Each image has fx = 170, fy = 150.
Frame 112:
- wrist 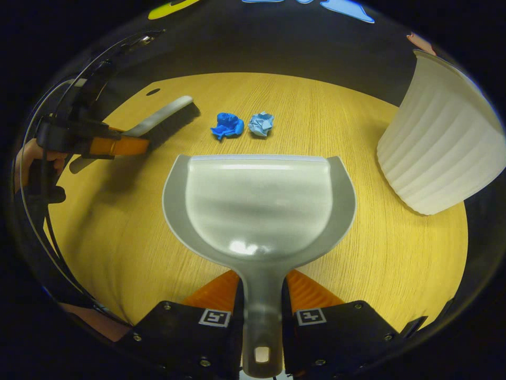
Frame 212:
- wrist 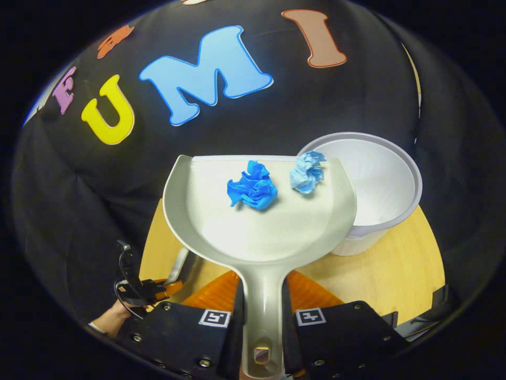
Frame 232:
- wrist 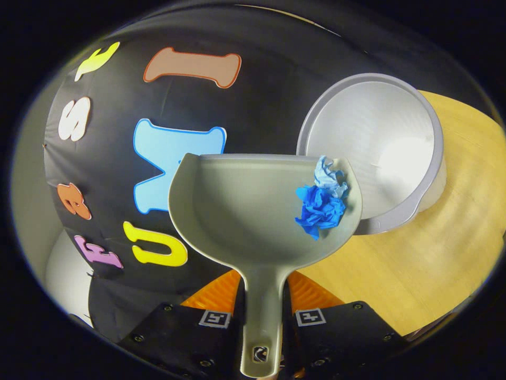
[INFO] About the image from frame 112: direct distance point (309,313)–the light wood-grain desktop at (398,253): 198 millimeters
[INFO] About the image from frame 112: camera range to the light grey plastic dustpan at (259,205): 181 millimeters
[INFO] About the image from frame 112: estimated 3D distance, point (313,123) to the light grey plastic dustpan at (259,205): 222 millimeters
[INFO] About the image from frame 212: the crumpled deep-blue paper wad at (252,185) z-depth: 178 millimeters
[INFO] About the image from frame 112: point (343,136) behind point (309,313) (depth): 204 millimeters
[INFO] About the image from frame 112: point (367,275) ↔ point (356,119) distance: 346 millimeters
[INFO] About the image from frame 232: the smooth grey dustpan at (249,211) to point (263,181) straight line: 40 millimeters
